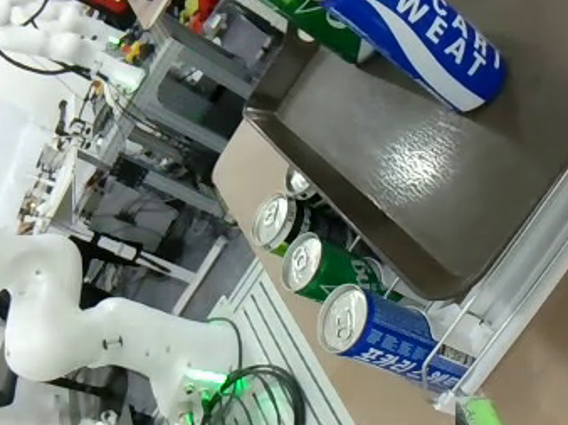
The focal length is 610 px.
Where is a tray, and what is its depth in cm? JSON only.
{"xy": [437, 185], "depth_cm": 40.7}
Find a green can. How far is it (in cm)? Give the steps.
Location: (318, 266)
Edge pixels: (320, 302), (346, 251)
Apparent span = sqrt((346 - 320)**2 + (302 - 251)**2) = 57 px
Actual span ~ 4.6 cm
Distance = focal length * actual span / apparent span = 610 * 4.6 / 57 = 49.2 cm
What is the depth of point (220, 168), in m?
1.060
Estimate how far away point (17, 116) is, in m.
2.567
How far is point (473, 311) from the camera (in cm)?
51.3
